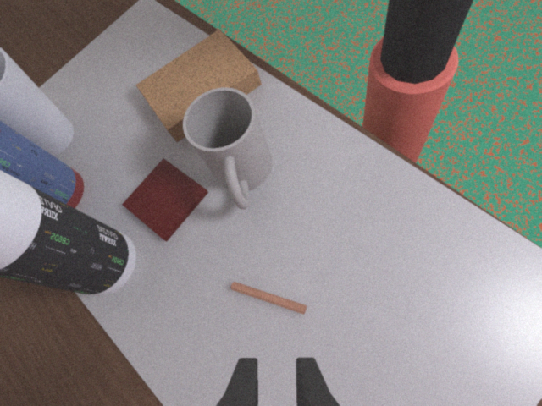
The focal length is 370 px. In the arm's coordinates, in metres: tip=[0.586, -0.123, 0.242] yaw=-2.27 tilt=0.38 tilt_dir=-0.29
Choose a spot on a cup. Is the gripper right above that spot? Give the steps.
Cup: at (31, 109)
Spot straight below the gripper: (310, 360)
Offset right in the picture ≈ -0.279 m
Offset up in the picture ≈ 0.248 m
Picture right, in the arm's axes = (cos(yaw), sin(yaw)) = (cos(-2.27), sin(-2.27)) = (-0.644, -0.765)
Picture up, in the arm's axes = (-sin(yaw), cos(yaw)) = (0.765, -0.644)
Move = offset right · picture right + offset up · picture up = -0.279 · (-0.644, -0.765) + 0.248 · (0.765, -0.644) = (0.369, 0.054) m
Target = tip + move = (0.586, -0.123) + (0.369, 0.054) = (0.955, -0.069) m
Length of the move = √(0.369² + 0.054²) = 0.373 m
Lined up (within 0.02 m)? 0.373 ≥ 0.02, so no
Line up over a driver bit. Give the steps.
Driver bit: at (268, 298)
Spot straight below the gripper: (310, 360)
Offset right in the picture ≈ -0.035 m
Offset up in the picture ≈ 0.054 m
Picture right, in the arm's axes = (cos(yaw), sin(yaw)) = (cos(-2.27), sin(-2.27)) = (-0.644, -0.765)
Picture up, in the arm's axes = (-sin(yaw), cos(yaw)) = (0.765, -0.644)
Move = offset right · picture right + offset up · picture up = -0.035 · (-0.644, -0.765) + 0.054 · (0.765, -0.644) = (0.064, -0.008) m
Target = tip + move = (0.586, -0.123) + (0.064, -0.008) = (0.650, -0.131) m
Length of the move = √(0.064² + (-0.008)²) = 0.064 m
Lined up to begin with (within 0.02 m)? 0.064 ≥ 0.02, so no
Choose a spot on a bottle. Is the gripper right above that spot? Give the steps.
Bottle: at (58, 244)
Spot straight below the gripper: (310, 360)
Offset right in the picture ≈ -0.179 m
Offset up in the picture ≈ 0.086 m
Picture right, in the arm's axes = (cos(yaw), sin(yaw)) = (cos(-2.27), sin(-2.27)) = (-0.644, -0.765)
Picture up, in the arm's axes = (-sin(yaw), cos(yaw)) = (0.765, -0.644)
Move = offset right · picture right + offset up · picture up = -0.179 · (-0.644, -0.765) + 0.086 · (0.765, -0.644) = (0.181, 0.082) m
Target = tip + move = (0.586, -0.123) + (0.181, 0.082) = (0.767, -0.041) m
Length of the move = √(0.181² + 0.082²) = 0.199 m
Lined up (within 0.02 m)? 0.199 ≥ 0.02, so no
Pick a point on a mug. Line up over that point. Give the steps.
Mug: at (222, 128)
Spot straight below the gripper: (310, 360)
Offset right in the picture ≈ -0.080 m
Offset up in the picture ≈ 0.224 m
Picture right, in the arm's axes = (cos(yaw), sin(yaw)) = (cos(-2.27), sin(-2.27)) = (-0.644, -0.765)
Picture up, in the arm's axes = (-sin(yaw), cos(yaw)) = (0.765, -0.644)
Move = offset right · picture right + offset up · picture up = -0.080 · (-0.644, -0.765) + 0.224 · (0.765, -0.644) = (0.223, -0.083) m
Target = tip + move = (0.586, -0.123) + (0.223, -0.083) = (0.809, -0.206) m
Length of the move = √(0.223² + (-0.083)²) = 0.238 m
Lined up to begin with (within 0.02 m)? 0.238 ≥ 0.02, so no
